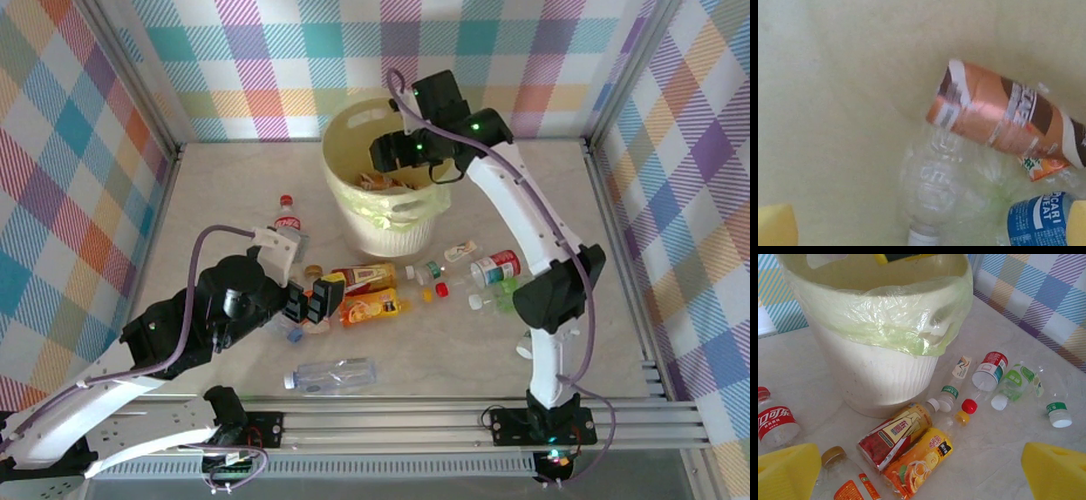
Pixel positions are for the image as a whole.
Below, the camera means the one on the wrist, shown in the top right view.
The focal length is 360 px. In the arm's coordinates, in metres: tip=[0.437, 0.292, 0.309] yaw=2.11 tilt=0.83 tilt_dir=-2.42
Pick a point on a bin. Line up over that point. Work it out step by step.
Bin: at (804, 50)
Spot straight below the gripper: (986, 217)
Offset right in the image ≈ -0.083 m
Offset up in the image ≈ 0.088 m
Image right, in the arm's axes = (cos(yaw), sin(yaw)) = (cos(2.11), sin(2.11)) = (-0.513, 0.858)
Image up, in the arm's axes = (-sin(yaw), cos(yaw)) = (-0.858, -0.513)
Move = offset right × image right + offset up × image up = -0.083 × (-0.513, 0.858) + 0.088 × (-0.858, -0.513) = (-0.033, -0.116) m
New position = tip + move = (0.437, 0.292) + (-0.033, -0.116) = (0.404, 0.176) m
Length of the move = √((-0.033)² + (-0.116)²) = 0.121 m
Lined up before the move (within 0.02 m)? 0.121 ≥ 0.02, so no
